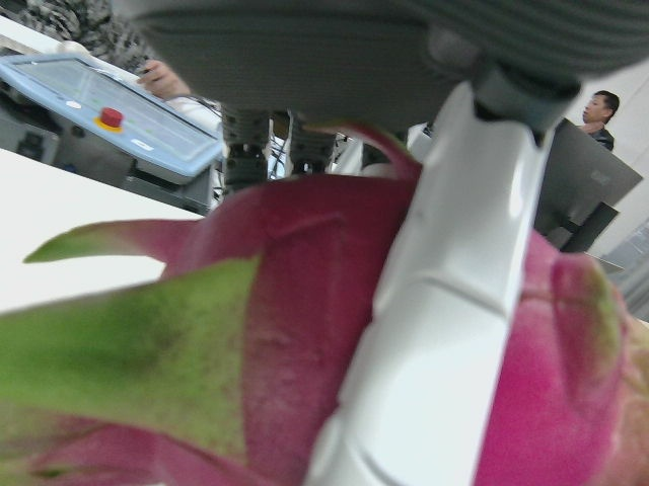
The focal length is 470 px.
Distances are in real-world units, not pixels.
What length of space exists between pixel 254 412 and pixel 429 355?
31 mm

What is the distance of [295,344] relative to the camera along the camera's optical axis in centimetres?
7.8

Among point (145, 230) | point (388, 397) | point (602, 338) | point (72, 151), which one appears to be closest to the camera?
point (388, 397)

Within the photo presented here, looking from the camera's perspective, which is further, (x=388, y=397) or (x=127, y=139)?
(x=127, y=139)

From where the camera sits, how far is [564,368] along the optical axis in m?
0.08

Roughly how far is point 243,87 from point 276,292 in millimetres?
41

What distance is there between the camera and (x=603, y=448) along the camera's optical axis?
0.267 ft

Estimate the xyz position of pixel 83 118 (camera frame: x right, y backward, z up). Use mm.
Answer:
(-314, -607, 159)

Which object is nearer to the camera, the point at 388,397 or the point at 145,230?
the point at 388,397

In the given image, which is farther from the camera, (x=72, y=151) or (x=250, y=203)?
(x=72, y=151)

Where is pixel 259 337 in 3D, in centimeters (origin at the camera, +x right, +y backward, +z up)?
(-1.1, -7.9, -1.6)

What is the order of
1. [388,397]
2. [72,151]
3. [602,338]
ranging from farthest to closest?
[72,151], [602,338], [388,397]

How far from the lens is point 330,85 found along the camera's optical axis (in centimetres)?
8.9

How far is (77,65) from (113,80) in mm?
55

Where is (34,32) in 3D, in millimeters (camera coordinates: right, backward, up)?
(-617, -989, 442)

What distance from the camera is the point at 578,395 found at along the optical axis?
81mm

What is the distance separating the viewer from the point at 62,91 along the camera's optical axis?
64.6 cm

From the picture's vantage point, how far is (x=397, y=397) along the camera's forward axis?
0.06m

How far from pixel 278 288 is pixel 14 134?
0.66 meters

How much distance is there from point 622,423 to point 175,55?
0.347 feet

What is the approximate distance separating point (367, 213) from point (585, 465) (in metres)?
0.06

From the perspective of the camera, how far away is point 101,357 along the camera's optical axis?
0.08 meters

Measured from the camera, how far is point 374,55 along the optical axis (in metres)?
0.08
